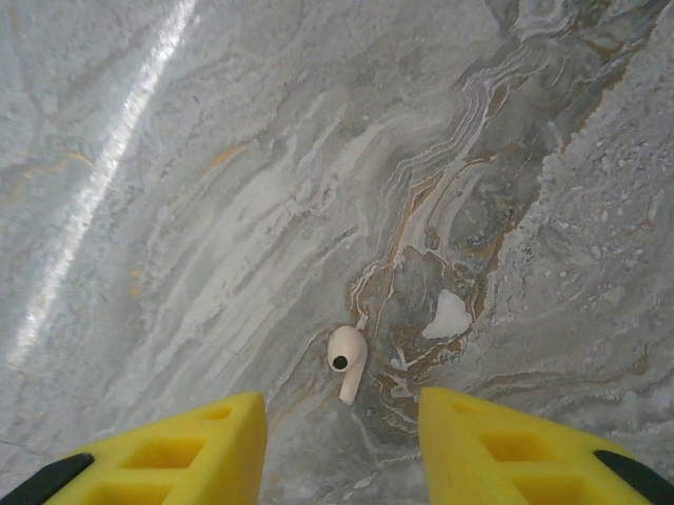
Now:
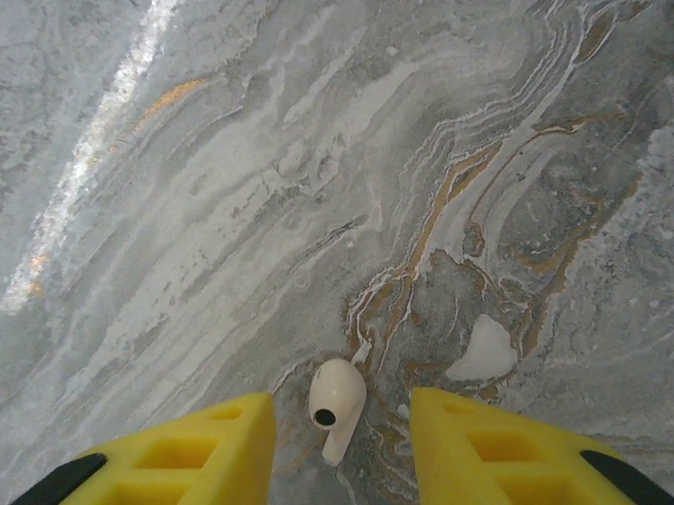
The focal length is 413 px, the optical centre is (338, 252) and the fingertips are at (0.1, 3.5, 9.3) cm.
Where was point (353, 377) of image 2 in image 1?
[357, 337]
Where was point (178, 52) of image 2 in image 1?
[226, 128]
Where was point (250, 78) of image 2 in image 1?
[273, 141]
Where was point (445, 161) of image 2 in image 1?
[407, 186]
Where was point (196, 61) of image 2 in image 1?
[238, 133]
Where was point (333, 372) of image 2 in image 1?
[343, 334]
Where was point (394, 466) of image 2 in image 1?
[392, 406]
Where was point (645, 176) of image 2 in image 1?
[543, 187]
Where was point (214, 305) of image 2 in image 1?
[256, 295]
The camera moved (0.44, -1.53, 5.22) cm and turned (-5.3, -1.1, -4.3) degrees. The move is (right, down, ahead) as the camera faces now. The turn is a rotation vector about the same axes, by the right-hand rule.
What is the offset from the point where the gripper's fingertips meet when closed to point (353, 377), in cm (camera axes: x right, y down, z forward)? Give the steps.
Same point in image 1: (357, 337)
Lens distortion: small
Corrected for the turn = (357, 337) rotated by (5.3, 1.1, 4.3) degrees = (360, 299)
Shift in y = 299 − 377 = -78 px
Pixels from centre = 299 − 252 = 47 px
Depth = (focal length × move down − pixels from centre × move ahead) ÷ shift = (413 × (-1.53) − 47 × 5.22) ÷ (-78) = (-631.89 − 245.34) ÷ (-78) = -877.23 ÷ (-78) = 11.2 cm
Right of the camera = (x − centre x) × depth ÷ focal length = (353 − 338) × 11.2 ÷ 413 = 0.4 cm
Down from the camera = (y − centre y) × depth ÷ focal length = (377 − 252) × 11.2 ÷ 413 = 3.4 cm
Offset = (right, down, depth) − fingertips = (0.4, 3.4, 11.2) − (0.1, 3.5, 9.3) = (0.3, -0.1, 1.9) cm
Would the fingertips close on that exact spot? no
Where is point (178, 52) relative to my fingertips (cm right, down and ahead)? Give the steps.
Same point in image 1: (226, 128)
Lens distortion: small
Corrected for the turn = (226, 128) rotated by (5.3, 1.1, 4.3) degrees = (242, 78)
Shift in x = 242 − 178 = 64 px
Pixels from centre = 242 − 338 = -96 px
Depth = (focal length × move right − pixels from centre × move ahead) ÷ shift = (413 × 0.44 − (-96) × 5.22) ÷ 64 = (181.72 − (-501.12)) ÷ 64 = 682.84 ÷ 64 = 10.7 cm
Right of the camera = (x − centre x) × depth ÷ focal length = (178 − 338) × 10.7 ÷ 413 = -4.1 cm
Down from the camera = (y − centre y) × depth ÷ focal length = (52 − 252) × 10.7 ÷ 413 = -5.2 cm
Offset = (right, down, depth) − fingertips = (-4.1, -5.2, 10.7) − (0.1, 3.5, 9.3) = (-4.2, -8.7, 1.4) cm
Would the fingertips close on that exact spot? no
